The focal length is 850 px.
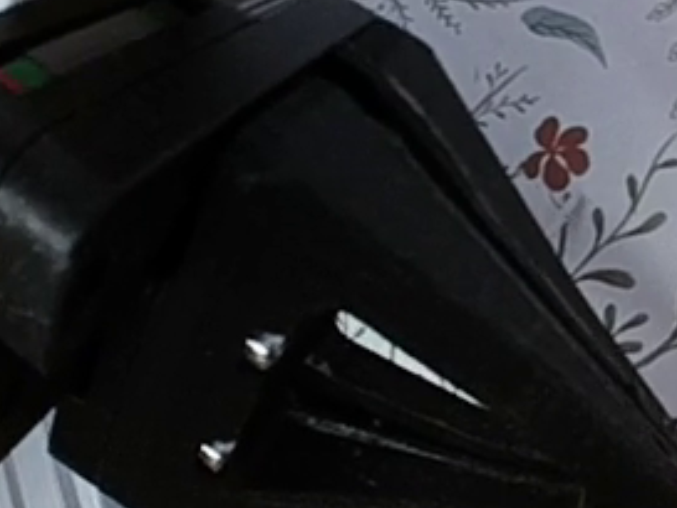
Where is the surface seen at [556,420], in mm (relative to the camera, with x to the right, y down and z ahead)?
(26, 20, 97)

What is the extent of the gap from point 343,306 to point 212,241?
0.015 metres

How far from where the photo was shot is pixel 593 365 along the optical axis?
102 mm

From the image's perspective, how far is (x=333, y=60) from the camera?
0.102 m

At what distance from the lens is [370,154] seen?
91 millimetres

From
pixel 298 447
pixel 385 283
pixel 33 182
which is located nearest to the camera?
pixel 33 182

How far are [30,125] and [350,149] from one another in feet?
0.114

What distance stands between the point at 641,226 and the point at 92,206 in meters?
0.151

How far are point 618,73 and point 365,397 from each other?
12.5 cm

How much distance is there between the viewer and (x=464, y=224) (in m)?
0.096

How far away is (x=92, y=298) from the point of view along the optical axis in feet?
0.249

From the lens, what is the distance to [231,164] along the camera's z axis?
8.3cm

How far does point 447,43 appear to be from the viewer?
23.8 cm

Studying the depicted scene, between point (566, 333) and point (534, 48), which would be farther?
point (534, 48)

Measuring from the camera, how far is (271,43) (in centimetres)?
9.7

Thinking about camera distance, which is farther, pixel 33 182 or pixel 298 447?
pixel 298 447

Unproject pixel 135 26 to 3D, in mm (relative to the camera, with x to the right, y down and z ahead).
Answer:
(-23, -24, 89)

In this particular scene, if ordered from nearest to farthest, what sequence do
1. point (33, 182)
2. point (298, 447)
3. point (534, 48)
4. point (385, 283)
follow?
point (33, 182), point (385, 283), point (298, 447), point (534, 48)

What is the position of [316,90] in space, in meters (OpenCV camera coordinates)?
(-0.003, -0.018, 0.094)

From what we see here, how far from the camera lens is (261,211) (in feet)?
0.278

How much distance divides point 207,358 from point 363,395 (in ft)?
0.102

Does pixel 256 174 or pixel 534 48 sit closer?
pixel 256 174
